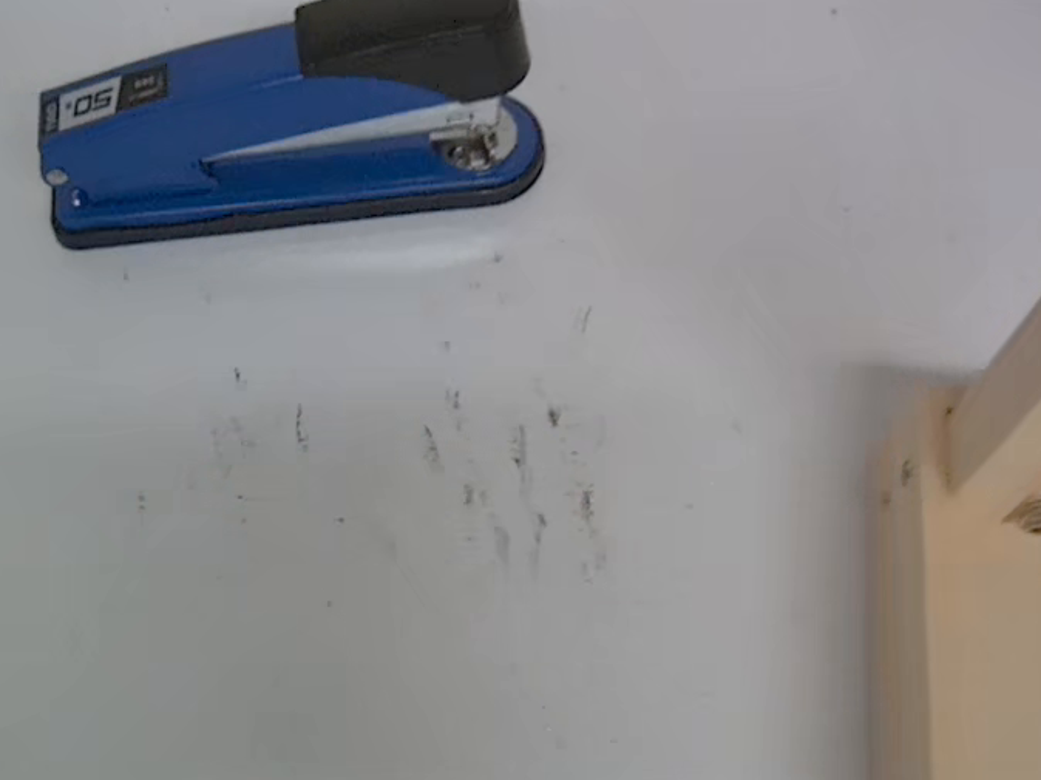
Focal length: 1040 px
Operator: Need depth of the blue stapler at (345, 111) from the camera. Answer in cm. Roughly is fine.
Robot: It's about 30 cm away.
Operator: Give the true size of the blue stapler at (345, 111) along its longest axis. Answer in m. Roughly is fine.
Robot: About 0.14 m.
